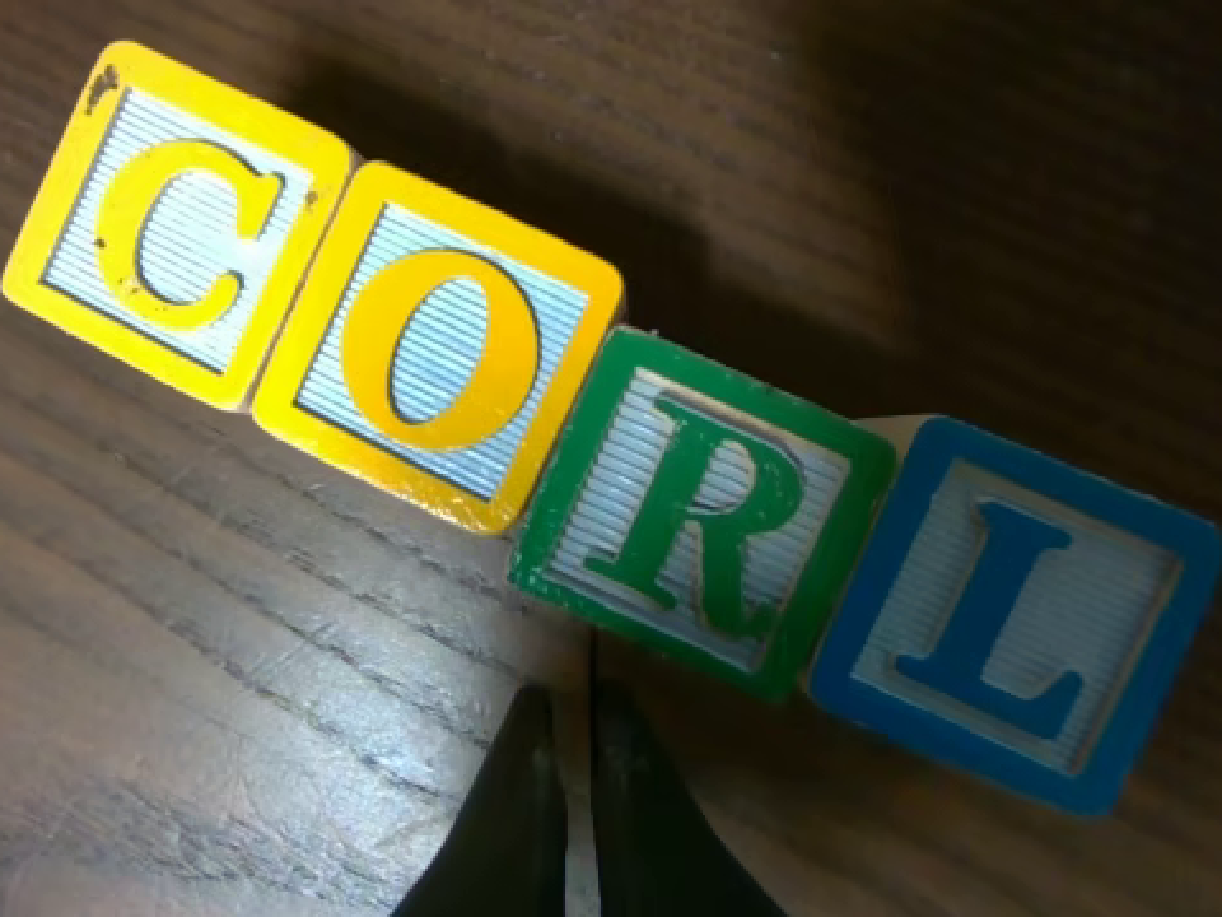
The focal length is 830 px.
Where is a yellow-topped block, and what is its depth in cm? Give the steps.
Location: (197, 179)
Endpoints: (115, 355), (236, 91)
Size in the image = √((236 − 115)² + (355 − 91)²) = 290 px
Actual size ≈ 2.9 cm
Distance from the camera = focal length × actual size / size in the image = 830 × 2.9 / 290 = 8.3 cm
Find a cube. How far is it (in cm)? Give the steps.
Location: (1034, 576)
Endpoints: (863, 555), (1172, 679)
Size in the image = √((1172 − 863)² + (679 − 555)²) = 333 px
Actual size ≈ 3.0 cm
Distance from the camera = focal length × actual size / size in the image = 830 × 3.0 / 333 = 7.5 cm
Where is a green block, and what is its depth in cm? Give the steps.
Location: (711, 485)
Endpoints: (558, 450), (847, 576)
Size in the image = √((847 − 558)² + (576 − 450)²) = 315 px
Actual size ≈ 3.0 cm
Distance from the camera = focal length × actual size / size in the image = 830 × 3.0 / 315 = 7.9 cm
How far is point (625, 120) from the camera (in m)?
0.106
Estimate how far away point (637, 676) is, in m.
0.108
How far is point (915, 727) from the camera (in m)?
0.076
